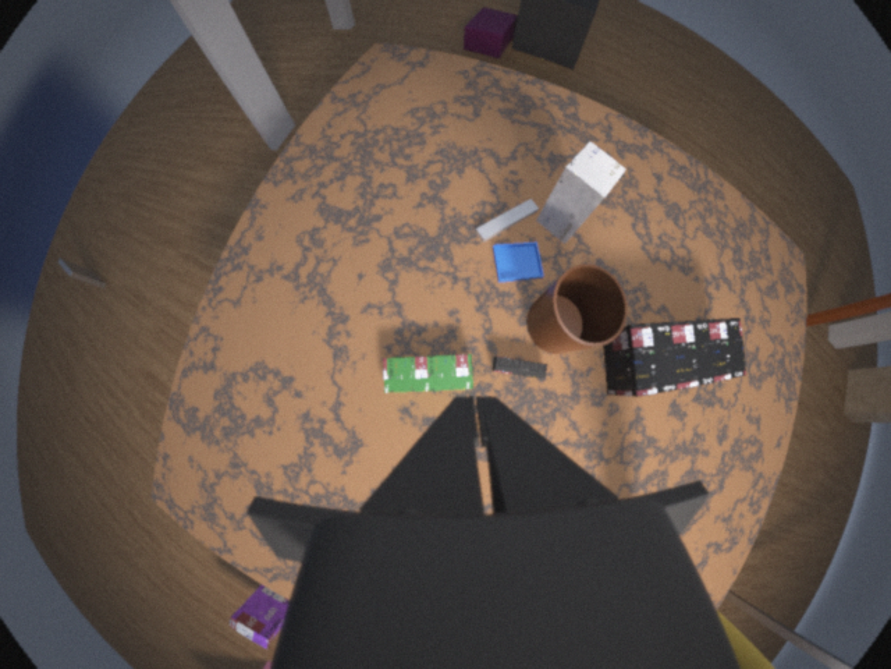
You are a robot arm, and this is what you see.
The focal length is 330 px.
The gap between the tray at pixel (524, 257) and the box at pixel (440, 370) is 4 inches.
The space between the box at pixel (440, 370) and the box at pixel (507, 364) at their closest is 1 inch.
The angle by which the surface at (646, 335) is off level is 0 deg.
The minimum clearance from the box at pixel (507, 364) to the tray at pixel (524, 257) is 4 inches.
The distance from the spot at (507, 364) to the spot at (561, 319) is 4 inches.
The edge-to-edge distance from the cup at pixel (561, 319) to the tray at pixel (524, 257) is 1 inch.
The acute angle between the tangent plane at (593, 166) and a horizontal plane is 0 deg.
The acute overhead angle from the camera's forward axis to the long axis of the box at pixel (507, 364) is 82 deg.
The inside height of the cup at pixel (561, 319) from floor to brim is 5 inches.
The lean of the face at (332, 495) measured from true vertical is 90 deg.
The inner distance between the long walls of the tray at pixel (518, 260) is 2 inches.
